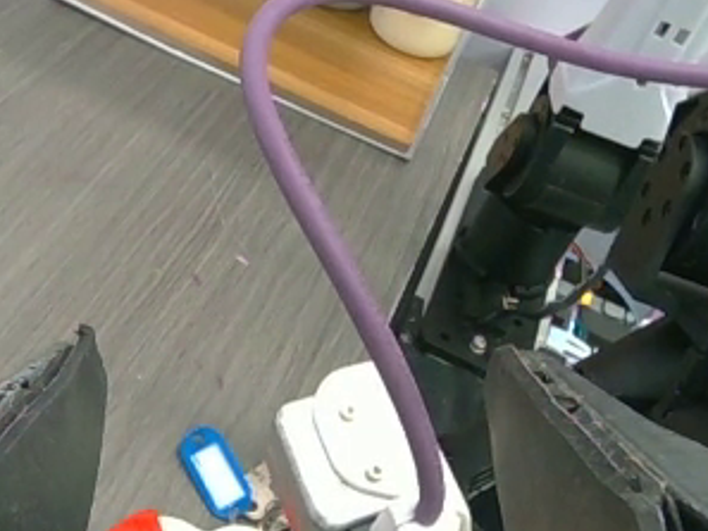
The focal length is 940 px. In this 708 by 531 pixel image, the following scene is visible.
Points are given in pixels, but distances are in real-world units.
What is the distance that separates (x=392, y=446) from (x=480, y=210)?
0.340 m

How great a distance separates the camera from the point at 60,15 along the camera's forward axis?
2.212ft

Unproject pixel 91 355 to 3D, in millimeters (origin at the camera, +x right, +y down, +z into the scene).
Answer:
(-39, 13, 138)

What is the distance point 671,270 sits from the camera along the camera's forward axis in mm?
299

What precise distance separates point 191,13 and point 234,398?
346 millimetres

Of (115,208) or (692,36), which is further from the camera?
(115,208)

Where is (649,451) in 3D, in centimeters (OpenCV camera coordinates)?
(3.0, 1.9, 9.7)

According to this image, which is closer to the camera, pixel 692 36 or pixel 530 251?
pixel 692 36

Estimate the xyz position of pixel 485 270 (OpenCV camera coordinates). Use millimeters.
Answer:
(82, 3, 595)

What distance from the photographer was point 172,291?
1.738ft

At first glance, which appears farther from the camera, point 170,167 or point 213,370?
point 170,167

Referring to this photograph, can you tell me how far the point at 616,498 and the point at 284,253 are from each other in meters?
0.495

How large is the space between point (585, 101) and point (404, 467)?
286 millimetres

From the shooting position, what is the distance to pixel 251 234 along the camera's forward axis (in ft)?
1.907

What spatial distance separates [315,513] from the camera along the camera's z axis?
0.847 feet

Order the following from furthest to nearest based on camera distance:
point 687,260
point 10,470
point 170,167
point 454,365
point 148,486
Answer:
point 170,167 > point 454,365 > point 148,486 > point 687,260 > point 10,470

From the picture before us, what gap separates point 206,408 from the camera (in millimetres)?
483

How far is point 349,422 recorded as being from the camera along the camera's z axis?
27.2 centimetres

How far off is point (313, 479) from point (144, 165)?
0.374 metres

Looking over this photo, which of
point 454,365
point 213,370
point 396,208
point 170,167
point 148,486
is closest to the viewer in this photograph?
point 148,486

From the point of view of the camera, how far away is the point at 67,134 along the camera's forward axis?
59.0 centimetres

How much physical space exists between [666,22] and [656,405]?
0.232 metres

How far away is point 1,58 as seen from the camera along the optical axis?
61.8 cm
